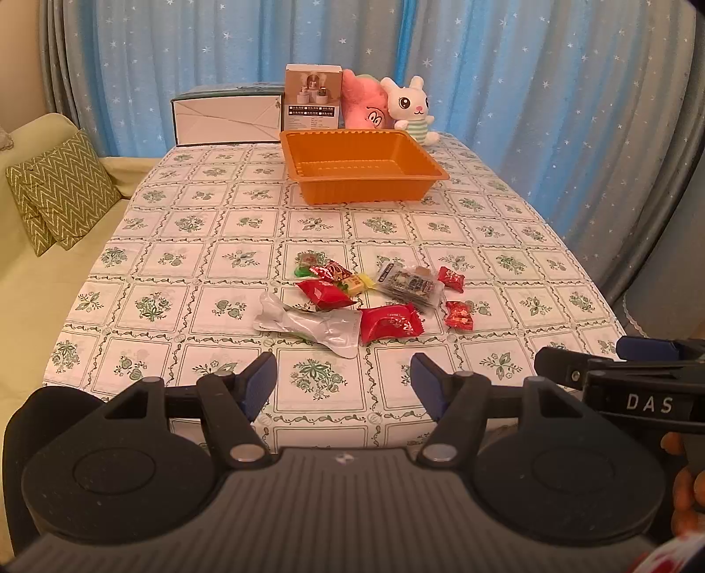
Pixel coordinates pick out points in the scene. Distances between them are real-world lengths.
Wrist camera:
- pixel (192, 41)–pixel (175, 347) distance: 43 inches
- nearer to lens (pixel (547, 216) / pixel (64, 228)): pixel (64, 228)
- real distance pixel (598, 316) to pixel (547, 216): 36 inches
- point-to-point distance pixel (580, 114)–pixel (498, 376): 42 inches
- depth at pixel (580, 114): 32 inches
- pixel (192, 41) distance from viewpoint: 33 inches
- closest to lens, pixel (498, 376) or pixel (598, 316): pixel (498, 376)
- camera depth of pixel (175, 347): 13 inches
